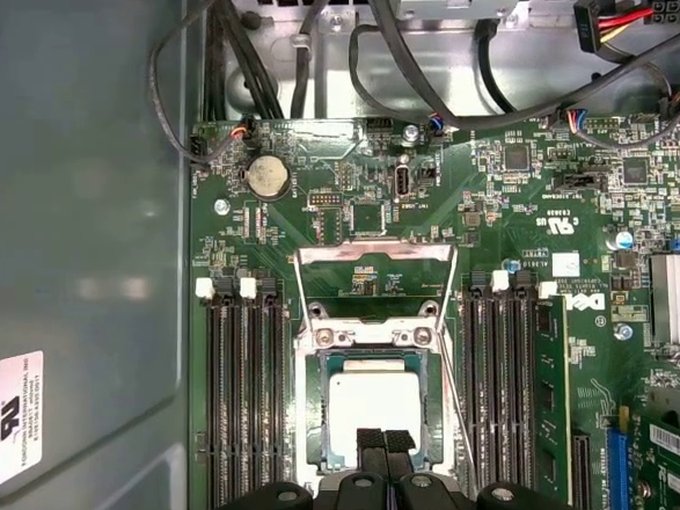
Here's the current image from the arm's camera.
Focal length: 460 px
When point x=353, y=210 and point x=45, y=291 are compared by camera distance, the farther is point x=353, y=210.
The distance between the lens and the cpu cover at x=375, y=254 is 8.9 inches.
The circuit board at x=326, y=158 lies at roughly 9.0 inches from the camera.
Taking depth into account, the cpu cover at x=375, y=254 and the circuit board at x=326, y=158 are 2.1 inches apart.
